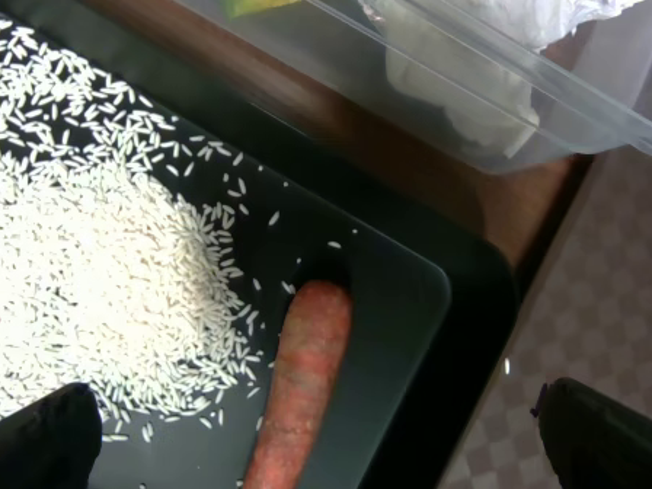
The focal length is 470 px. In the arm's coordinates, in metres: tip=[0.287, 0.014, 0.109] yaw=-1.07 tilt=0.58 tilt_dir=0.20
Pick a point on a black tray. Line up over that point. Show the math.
Black tray: at (427, 275)
Where the gripper would land: (263, 339)
Error right in the picture ~ 0.077 m
Error up in the picture ~ 0.028 m
Picture right, in the arm's axes = (cos(yaw), sin(yaw)) = (cos(-1.07), sin(-1.07)) = (0.480, -0.877)
Picture up, in the arm's axes = (-sin(yaw), cos(yaw)) = (0.877, 0.480)
Move = error right * picture right + error up * picture up = 0.077 * (0.480, -0.877) + 0.028 * (0.877, 0.480) = (0.062, -0.054) m
New position = tip + move = (0.287, 0.014) + (0.062, -0.054) = (0.349, -0.040) m
Length of the move = sqrt(0.062**2 + (-0.054)**2) = 0.082 m
Lined up to begin with (within 0.02 m)? 0.082 >= 0.02, so no
